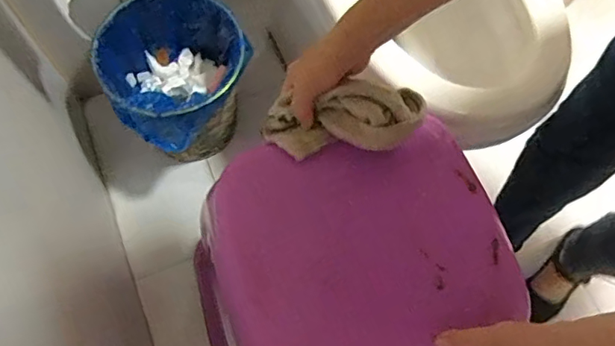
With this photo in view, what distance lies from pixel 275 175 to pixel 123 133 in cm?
62.3

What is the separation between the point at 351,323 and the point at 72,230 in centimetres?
71.1

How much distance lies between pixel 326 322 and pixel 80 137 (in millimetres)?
702

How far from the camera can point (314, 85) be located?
1.572 feet

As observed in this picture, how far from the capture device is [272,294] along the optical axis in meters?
0.570

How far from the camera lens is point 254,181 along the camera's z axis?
563 mm

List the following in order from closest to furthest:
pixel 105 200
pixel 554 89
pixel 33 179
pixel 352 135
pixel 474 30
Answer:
pixel 352 135 < pixel 554 89 < pixel 474 30 < pixel 33 179 < pixel 105 200

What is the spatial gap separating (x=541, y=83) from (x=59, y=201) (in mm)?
878

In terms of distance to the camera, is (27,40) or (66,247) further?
(66,247)

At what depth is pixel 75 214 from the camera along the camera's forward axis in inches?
39.90

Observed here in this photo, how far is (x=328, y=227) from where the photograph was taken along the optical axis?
1.818 ft

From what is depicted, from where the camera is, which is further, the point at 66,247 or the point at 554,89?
the point at 66,247

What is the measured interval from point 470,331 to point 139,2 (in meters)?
0.721

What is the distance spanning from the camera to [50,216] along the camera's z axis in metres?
0.975

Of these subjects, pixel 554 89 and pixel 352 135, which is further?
pixel 554 89

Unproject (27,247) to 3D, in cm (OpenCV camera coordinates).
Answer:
(-53.6, 14.3, 95.3)

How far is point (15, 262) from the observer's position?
93.9 centimetres

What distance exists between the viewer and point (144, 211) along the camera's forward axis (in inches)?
38.97

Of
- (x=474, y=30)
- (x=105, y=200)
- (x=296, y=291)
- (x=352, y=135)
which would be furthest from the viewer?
(x=105, y=200)

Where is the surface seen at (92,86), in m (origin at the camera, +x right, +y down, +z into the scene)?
(-0.438, -0.175, 1.014)

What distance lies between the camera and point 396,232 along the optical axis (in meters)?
0.539

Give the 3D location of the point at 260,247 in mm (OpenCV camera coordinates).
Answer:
(-54, 87, 576)

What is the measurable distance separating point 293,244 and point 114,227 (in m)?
0.641
